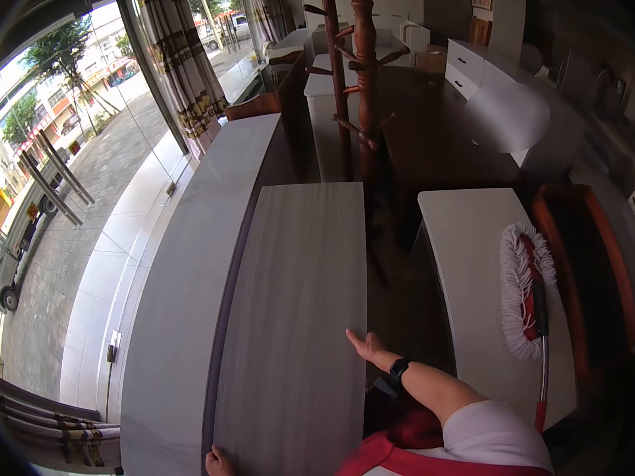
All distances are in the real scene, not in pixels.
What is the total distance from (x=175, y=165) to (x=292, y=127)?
149.5 centimetres

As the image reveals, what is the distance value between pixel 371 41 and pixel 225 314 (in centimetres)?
88.3

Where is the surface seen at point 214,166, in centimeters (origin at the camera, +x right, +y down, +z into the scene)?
(-105.6, -72.3, 228.1)

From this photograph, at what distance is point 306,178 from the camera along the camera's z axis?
63.00 inches

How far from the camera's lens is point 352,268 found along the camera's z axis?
2.261 ft

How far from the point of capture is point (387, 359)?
0.474 m

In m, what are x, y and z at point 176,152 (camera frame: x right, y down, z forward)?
(-1.542, -0.916, 2.232)

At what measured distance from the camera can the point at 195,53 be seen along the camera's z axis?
4.579 ft

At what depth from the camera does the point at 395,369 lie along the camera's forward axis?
0.429 metres

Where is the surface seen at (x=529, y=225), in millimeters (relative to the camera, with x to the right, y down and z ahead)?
(730, -36, 612)

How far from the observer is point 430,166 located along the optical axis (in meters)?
1.396

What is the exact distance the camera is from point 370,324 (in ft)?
4.647

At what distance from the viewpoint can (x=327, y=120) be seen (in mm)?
1126

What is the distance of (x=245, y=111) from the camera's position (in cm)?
122.9

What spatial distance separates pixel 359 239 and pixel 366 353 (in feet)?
1.128

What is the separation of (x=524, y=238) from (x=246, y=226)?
96.1 cm
